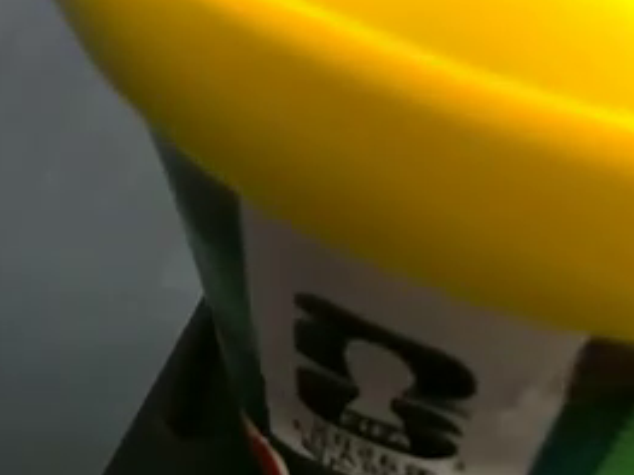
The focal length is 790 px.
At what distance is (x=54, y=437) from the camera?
0.773 ft

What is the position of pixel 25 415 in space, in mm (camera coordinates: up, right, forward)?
(-52, -84, 239)

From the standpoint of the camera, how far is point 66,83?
31.9 centimetres

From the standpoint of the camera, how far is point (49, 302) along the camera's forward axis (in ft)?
0.857

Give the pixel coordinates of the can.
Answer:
(601, 145)

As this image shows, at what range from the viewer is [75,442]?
0.234 metres

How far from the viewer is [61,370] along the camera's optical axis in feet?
0.812

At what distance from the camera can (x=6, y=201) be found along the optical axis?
28.5 centimetres

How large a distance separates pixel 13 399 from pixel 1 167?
0.091 m

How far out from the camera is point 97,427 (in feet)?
0.776

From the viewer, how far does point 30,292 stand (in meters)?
0.263

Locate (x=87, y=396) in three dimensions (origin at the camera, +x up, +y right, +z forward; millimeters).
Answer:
(-47, -67, 242)
